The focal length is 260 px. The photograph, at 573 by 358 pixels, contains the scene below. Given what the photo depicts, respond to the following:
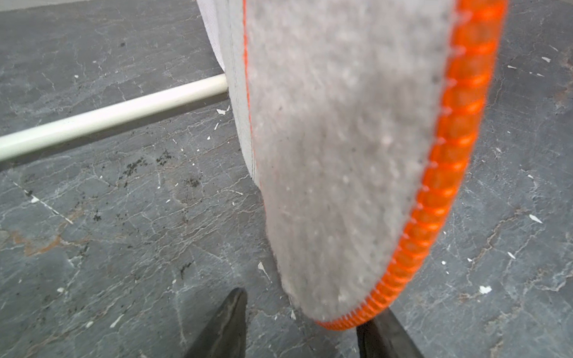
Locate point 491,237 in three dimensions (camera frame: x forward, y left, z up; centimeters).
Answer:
(13.8, -11.3, -3.0)

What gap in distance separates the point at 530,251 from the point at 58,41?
0.47m

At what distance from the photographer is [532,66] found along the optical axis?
0.783 ft

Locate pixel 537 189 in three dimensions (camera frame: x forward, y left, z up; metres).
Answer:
(0.155, -0.158, -0.006)

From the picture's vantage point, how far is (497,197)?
153mm

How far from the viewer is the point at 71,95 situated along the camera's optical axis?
0.24 meters

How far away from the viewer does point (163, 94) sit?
192 mm

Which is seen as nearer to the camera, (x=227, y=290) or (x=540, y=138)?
(x=227, y=290)

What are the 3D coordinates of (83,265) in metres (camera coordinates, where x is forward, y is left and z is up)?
(0.143, 0.103, -0.041)

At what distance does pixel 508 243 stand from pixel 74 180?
0.859ft

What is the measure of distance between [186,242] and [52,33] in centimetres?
34.5

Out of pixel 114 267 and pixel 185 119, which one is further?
pixel 185 119

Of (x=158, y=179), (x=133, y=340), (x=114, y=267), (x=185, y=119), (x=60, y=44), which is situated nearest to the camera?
(x=133, y=340)

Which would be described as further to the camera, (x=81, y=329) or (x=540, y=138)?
(x=540, y=138)

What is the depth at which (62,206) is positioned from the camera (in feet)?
0.54

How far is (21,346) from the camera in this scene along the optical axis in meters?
0.12

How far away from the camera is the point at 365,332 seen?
0.258 ft

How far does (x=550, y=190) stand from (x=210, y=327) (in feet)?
0.67

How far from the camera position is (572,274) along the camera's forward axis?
0.12m

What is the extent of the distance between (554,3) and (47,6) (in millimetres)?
730

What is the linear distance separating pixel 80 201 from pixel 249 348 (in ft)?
0.44

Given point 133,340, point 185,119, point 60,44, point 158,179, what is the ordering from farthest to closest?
point 60,44 → point 185,119 → point 158,179 → point 133,340

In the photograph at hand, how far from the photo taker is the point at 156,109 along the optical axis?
192 millimetres
